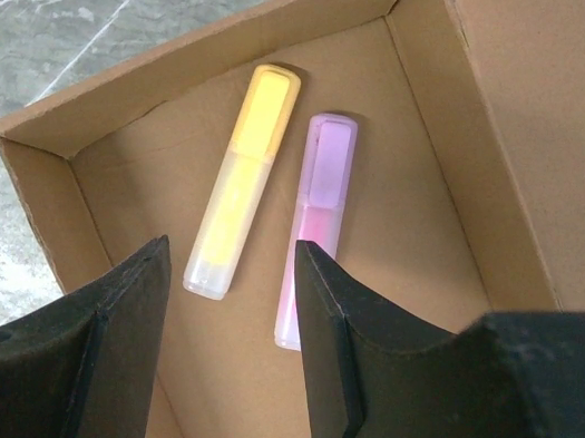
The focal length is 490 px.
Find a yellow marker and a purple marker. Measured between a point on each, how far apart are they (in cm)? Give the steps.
Yellow marker: pixel (273, 85), depth: about 22.8 cm
Purple marker: pixel (332, 129), depth: about 22.9 cm
Difference in the image plane: about 3.5 cm
Depth difference = 22.9 - 22.8 = 0.1 cm
Straight-line distance = sqrt(difference in the image plane^2 + depth difference^2) = sqrt(3.5^2 + 0.1^2) = 3.5 cm
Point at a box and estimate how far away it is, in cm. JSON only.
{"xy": [509, 52], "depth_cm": 18.6}
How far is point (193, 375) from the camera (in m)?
0.259
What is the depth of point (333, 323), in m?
0.081
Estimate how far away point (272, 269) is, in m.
0.254
